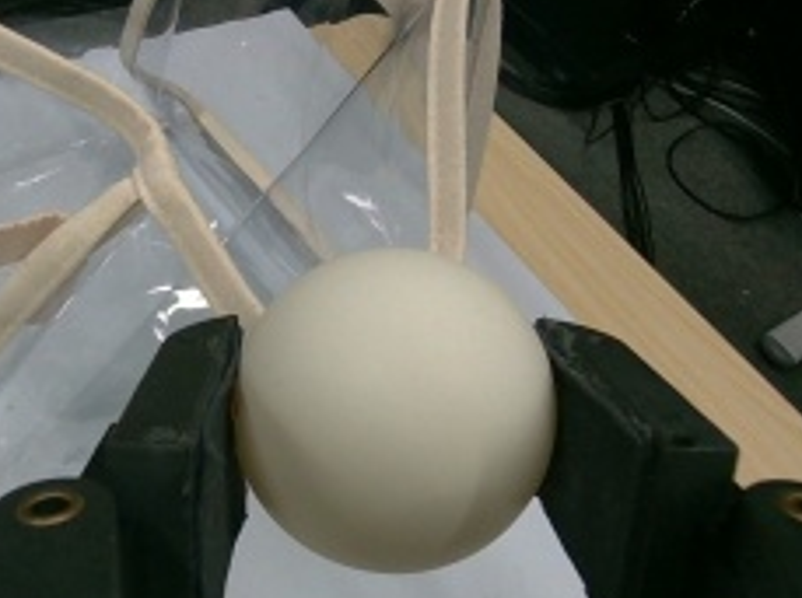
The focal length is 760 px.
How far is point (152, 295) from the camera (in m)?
0.366
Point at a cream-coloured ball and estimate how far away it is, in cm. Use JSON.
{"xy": [393, 414], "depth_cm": 7.8}
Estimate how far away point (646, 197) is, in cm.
146.3
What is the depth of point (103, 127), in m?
0.417
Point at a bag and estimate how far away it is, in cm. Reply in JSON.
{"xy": [29, 131], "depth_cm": 40.5}
